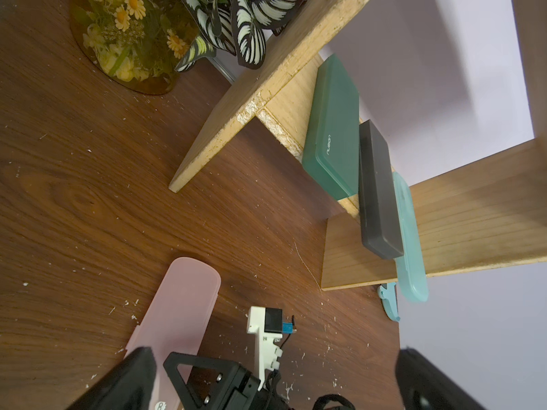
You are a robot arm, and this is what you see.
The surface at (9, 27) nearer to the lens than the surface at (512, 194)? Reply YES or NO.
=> YES
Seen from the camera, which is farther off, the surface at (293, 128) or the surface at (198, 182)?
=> the surface at (198, 182)
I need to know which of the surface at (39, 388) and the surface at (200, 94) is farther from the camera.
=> the surface at (200, 94)
